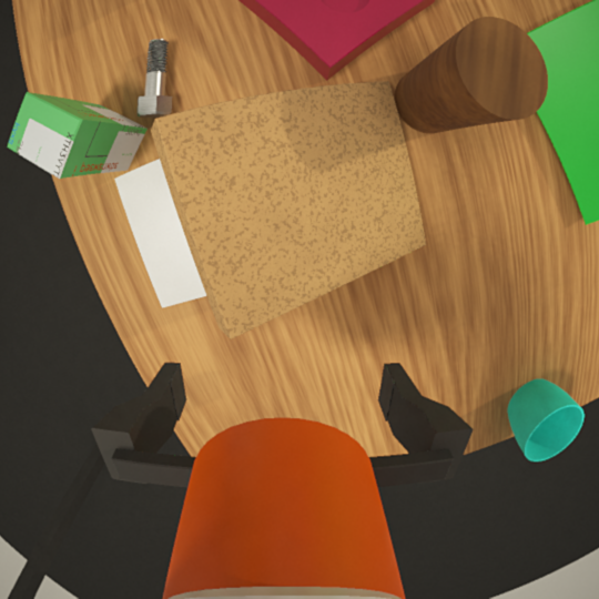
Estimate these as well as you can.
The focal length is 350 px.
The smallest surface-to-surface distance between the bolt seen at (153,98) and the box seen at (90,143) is 0.005 m.
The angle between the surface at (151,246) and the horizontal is 0 deg.
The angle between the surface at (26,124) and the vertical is 90 deg.
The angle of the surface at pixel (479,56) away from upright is 90 deg.
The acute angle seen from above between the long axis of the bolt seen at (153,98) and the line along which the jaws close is 88 deg.
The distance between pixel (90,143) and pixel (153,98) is 0.046 m.
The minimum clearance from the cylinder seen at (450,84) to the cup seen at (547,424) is 0.197 m.
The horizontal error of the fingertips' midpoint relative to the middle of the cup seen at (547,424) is 0.215 m.
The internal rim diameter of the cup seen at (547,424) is 0.054 m.
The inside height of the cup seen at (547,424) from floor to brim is 0.041 m.
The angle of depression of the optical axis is 68 deg.
